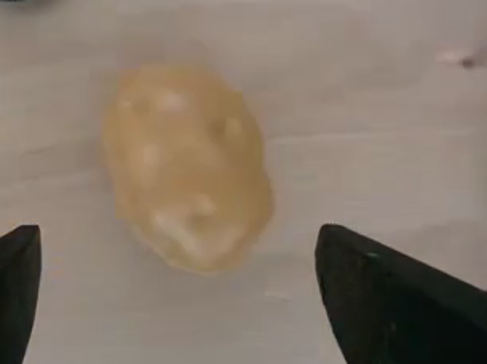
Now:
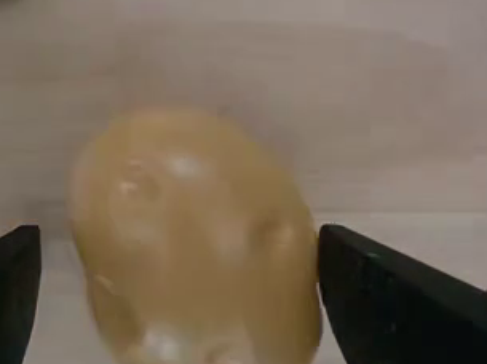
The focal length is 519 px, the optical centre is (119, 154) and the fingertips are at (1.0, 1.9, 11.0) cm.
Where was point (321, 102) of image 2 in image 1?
[276, 56]
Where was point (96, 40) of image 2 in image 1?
[112, 25]
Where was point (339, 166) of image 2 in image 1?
[294, 101]
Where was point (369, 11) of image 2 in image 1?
out of view
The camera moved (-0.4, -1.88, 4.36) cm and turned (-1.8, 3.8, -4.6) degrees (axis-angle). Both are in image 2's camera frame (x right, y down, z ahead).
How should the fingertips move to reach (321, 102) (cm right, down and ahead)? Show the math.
Match in image 1: (276, 56)
Lens distortion: small
Without the rotation = (276, 56) rotated by (1.8, -3.8, 4.6) degrees = (248, 52)
Disparity in x = 248 − 321 = -73 px
Pixels from centre = 248 − 119 = 129 px
Depth = (focal length × move right − pixels from centre × move ahead) ÷ disparity = (519 × (-0.4) − 129 × 4.36) ÷ (-73) = (-207.6 − 562.44) ÷ (-73) = -770.04 ÷ (-73) = 10.5 cm
Right of the camera = (x − centre x) × depth ÷ focal length = (321 − 119) × 10.5 ÷ 519 = 4.1 cm
Down from the camera = (y − centre y) × depth ÷ focal length = (102 − 154) × 10.5 ÷ 519 = -1.1 cm
From the fingertips = (right, down, depth) − fingertips = (4.1, -1.1, 10.5) − (1.0, 1.9, 11.0) = (3.1, -3.0, -0.5) cm
If I closed now, would that point be between the fingertips? no
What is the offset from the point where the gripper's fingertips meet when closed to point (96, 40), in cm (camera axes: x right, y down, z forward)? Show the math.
Match in image 1: (112, 25)
Lens distortion: small
Without the rotation = (112, 25) rotated by (1.8, -3.8, 4.6) degrees = (88, 6)
Disparity in y = 6 − 40 = -34 px
Pixels from centre = 6 − 154 = -148 px
Depth = (focal length × move down − pixels from centre × move ahead) ÷ disparity = (519 × (-1.88) − (-148) × 4.36) ÷ (-34) = (-975.72 − (-645.28)) ÷ (-34) = -330.44 ÷ (-34) = 9.7 cm
Right of the camera = (x − centre x) × depth ÷ focal length = (96 − 119) × 9.7 ÷ 519 = -0.4 cm
Down from the camera = (y − centre y) × depth ÷ focal length = (40 − 154) × 9.7 ÷ 519 = -2.1 cm
From the fingertips = (right, down, depth) − fingertips = (-0.4, -2.1, 9.7) − (1.0, 1.9, 11.0) = (-1.4, -4.0, -1.3) cm
If I closed now, would that point be between the fingertips? no
